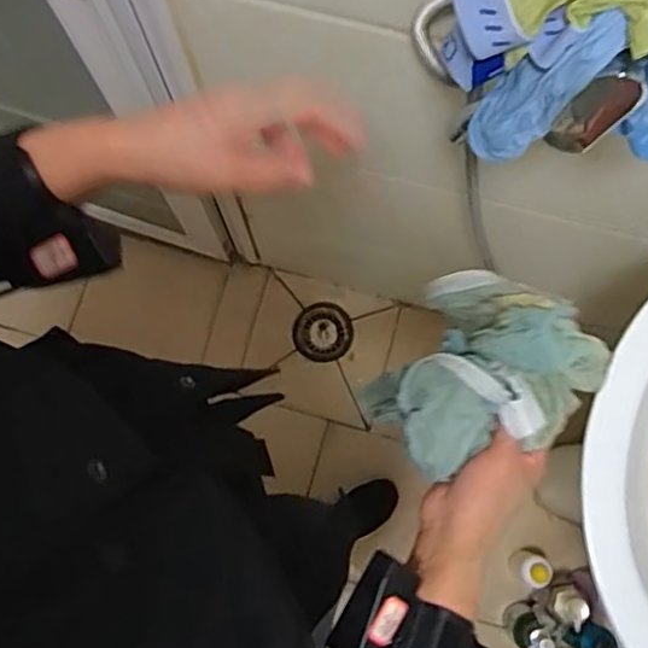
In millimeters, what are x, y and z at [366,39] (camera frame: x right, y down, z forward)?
(41, -278, 673)

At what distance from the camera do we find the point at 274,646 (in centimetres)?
30.4

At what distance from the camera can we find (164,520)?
30.5 cm

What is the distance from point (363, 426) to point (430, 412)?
0.991 metres

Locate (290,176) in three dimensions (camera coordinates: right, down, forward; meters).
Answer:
(-0.021, -0.091, 0.425)

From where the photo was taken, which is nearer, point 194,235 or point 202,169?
point 202,169

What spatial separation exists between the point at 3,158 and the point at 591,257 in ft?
2.731

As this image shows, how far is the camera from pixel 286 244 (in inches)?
57.06

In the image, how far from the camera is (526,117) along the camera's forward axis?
1.516 ft

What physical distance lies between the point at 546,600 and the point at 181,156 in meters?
1.174

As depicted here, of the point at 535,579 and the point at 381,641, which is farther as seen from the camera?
the point at 535,579

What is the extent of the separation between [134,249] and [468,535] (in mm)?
1161

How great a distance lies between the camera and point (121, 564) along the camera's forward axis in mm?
277

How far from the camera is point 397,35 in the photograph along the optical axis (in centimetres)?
65.4

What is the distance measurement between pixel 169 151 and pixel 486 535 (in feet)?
1.066

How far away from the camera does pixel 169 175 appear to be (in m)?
0.412

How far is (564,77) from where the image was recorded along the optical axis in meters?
0.428

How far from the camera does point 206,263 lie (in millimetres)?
1513

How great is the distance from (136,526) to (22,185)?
225 millimetres

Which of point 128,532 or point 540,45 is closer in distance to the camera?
point 128,532

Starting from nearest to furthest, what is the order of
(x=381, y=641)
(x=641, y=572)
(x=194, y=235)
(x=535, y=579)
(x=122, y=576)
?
1. (x=122, y=576)
2. (x=381, y=641)
3. (x=641, y=572)
4. (x=535, y=579)
5. (x=194, y=235)

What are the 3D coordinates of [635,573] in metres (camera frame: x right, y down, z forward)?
(0.321, 0.258, 0.704)

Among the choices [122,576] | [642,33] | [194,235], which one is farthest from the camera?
[194,235]
